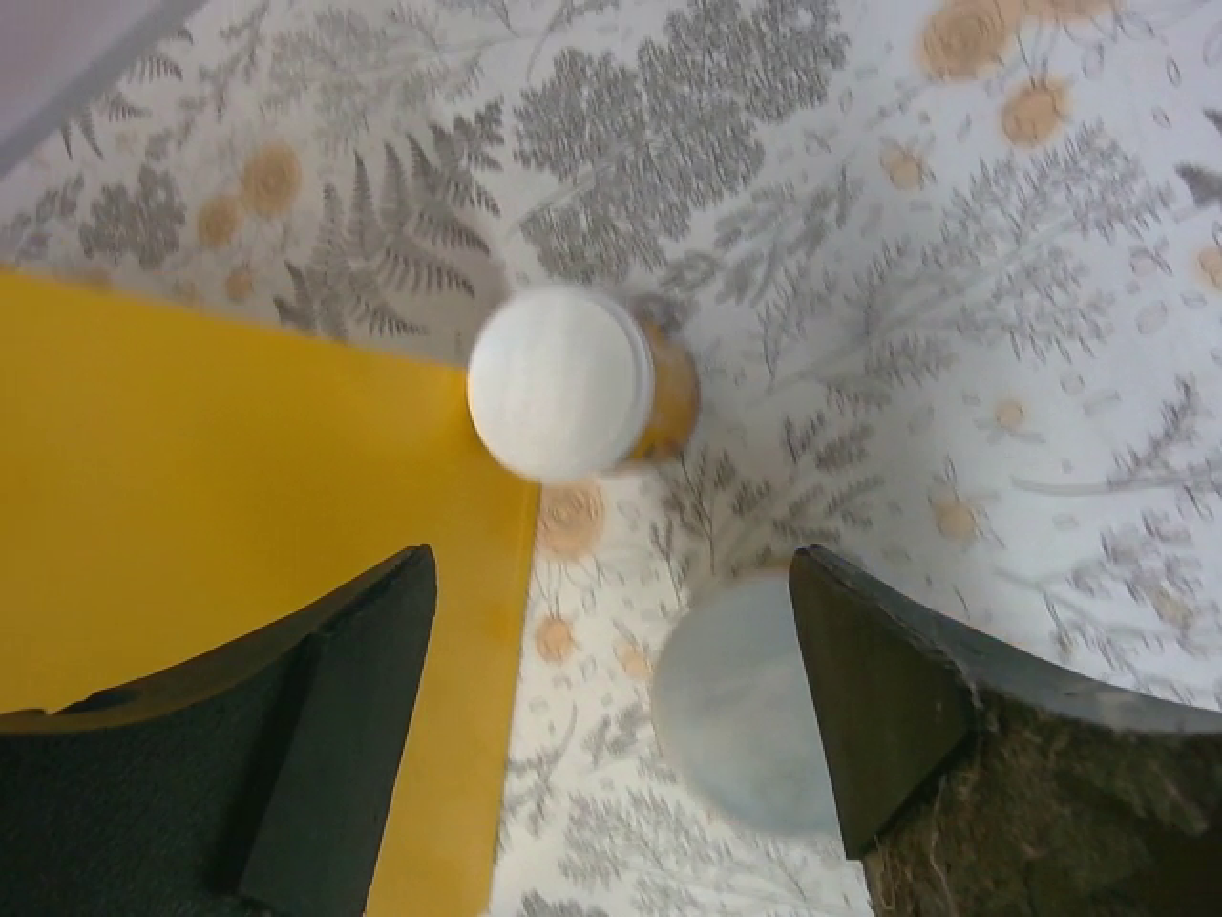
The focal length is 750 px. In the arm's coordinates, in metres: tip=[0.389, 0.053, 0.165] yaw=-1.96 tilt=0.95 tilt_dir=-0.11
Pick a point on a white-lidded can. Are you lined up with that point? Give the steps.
White-lidded can: pixel (558, 377)
Where the gripper would land, going straight down: (762, 523)
Offset right in the image ≈ -0.053 m
Offset up in the image ≈ 0.051 m
Image right, in the arm's axes = (cos(yaw), sin(yaw)) = (cos(-1.96), sin(-1.96)) = (-0.379, -0.925)
Image up, in the arm's axes = (-sin(yaw), cos(yaw)) = (0.925, -0.379)
Move = offset right × image right + offset up × image up = -0.053 × (-0.379, -0.925) + 0.051 × (0.925, -0.379) = (0.067, 0.030) m
New position = tip + move = (0.389, 0.053) + (0.067, 0.030) = (0.456, 0.083) m
Length of the move = √(0.067² + 0.030²) = 0.073 m
Lined up (within 0.02 m)? 0.073 ≥ 0.02, so no
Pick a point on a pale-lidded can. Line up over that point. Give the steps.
Pale-lidded can: pixel (751, 700)
Where the gripper would land, going straight down: (762, 523)
Offset right in the image ≈ 0.012 m
Offset up in the image ≈ -0.046 m
Image right, in the arm's axes = (cos(yaw), sin(yaw)) = (cos(-1.96), sin(-1.96)) = (-0.379, -0.925)
Image up, in the arm's axes = (-sin(yaw), cos(yaw)) = (0.925, -0.379)
Move = offset right × image right + offset up × image up = 0.012 × (-0.379, -0.925) + (-0.046) × (0.925, -0.379) = (-0.047, 0.006) m
New position = tip + move = (0.389, 0.053) + (-0.047, 0.006) = (0.342, 0.059) m
Length of the move = √((-0.047)² + 0.006²) = 0.047 m
Lined up before moving (within 0.02 m)? 0.047 ≥ 0.02, so no
